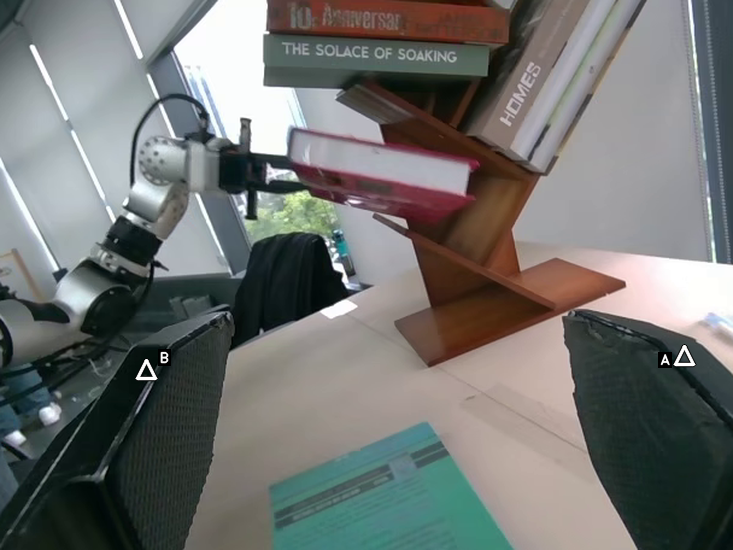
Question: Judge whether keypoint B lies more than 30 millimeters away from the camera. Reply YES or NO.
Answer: YES

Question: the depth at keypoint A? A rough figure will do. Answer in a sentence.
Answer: In this image, the depth of keypoint A is roughly 73 millimeters.

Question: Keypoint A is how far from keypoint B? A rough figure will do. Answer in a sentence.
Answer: From keypoint B to keypoint A it is 81 millimeters.

